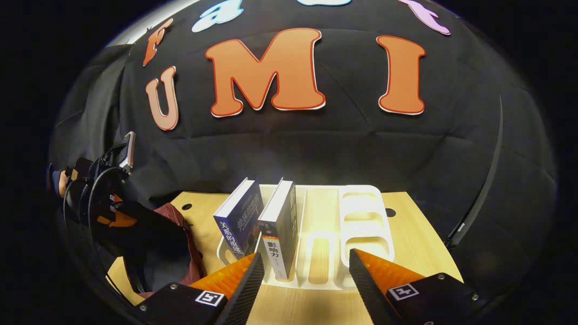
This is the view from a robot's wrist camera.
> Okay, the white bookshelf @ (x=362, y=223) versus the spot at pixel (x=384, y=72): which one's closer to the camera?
The white bookshelf @ (x=362, y=223)
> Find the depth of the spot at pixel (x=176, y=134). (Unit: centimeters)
Around 58.3 cm
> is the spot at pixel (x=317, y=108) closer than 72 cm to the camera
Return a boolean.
True
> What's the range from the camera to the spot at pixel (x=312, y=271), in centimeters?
Around 35.1 cm
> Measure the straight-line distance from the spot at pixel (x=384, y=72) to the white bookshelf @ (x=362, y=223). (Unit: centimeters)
Around 44.9 cm
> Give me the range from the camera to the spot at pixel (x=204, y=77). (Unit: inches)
Around 17.5 in
